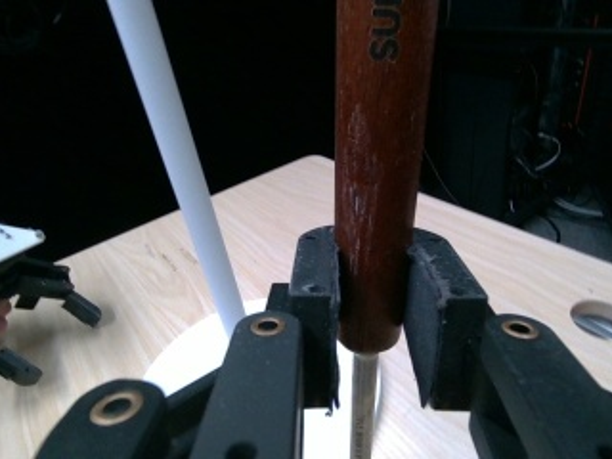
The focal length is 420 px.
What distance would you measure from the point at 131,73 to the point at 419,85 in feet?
3.674

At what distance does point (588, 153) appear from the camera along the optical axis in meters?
1.544

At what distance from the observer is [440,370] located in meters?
0.076

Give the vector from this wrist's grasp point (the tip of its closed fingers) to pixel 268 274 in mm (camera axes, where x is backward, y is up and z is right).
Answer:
(-377, -44, -58)

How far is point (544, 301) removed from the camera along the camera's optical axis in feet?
1.244

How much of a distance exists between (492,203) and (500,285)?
1.094 m

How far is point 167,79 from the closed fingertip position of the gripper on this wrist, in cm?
16.2

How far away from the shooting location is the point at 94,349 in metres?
0.434

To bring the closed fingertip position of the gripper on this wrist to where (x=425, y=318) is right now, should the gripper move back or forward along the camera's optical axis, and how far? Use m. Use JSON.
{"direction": "back", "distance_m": 0.031}

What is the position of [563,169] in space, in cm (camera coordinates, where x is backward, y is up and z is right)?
(-154.2, 23.2, 99.2)

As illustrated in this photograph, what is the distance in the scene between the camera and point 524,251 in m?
0.442

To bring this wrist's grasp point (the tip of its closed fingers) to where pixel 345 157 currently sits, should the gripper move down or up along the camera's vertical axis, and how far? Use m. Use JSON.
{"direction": "up", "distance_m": 0.023}

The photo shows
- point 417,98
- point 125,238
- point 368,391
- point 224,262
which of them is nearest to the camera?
point 417,98

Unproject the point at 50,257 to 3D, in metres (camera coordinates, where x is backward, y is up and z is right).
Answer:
(-1.090, -0.071, -0.651)

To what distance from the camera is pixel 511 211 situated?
145.1cm

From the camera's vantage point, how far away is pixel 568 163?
1.560 metres

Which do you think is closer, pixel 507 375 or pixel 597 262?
pixel 507 375

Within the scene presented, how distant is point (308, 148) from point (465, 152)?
536 mm

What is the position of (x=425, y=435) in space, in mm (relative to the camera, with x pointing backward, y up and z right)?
(-296, -150, 87)

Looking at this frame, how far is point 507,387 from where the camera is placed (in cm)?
5.9

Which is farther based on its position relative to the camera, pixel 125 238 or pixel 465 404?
pixel 125 238

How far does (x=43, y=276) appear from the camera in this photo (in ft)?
1.417

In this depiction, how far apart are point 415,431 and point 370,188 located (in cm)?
27.5

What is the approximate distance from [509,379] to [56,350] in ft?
1.605

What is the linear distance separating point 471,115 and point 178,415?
142.7 cm

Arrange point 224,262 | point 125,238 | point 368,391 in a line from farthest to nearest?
1. point 125,238
2. point 224,262
3. point 368,391

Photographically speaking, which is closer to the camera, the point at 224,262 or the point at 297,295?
the point at 297,295
